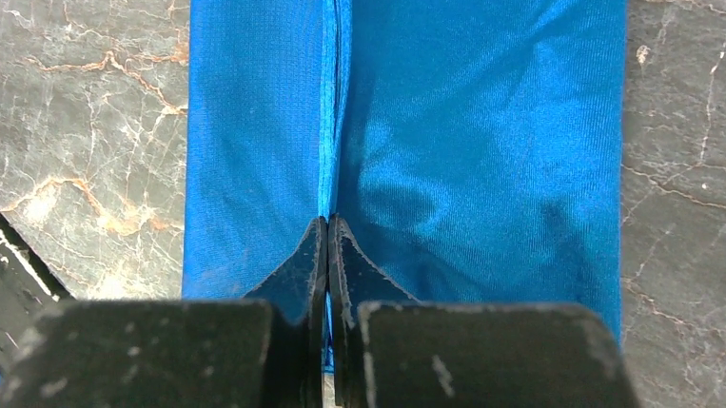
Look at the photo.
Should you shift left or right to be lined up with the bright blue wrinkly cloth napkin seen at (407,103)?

right

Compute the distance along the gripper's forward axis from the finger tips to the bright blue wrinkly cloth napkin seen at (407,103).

36 millimeters

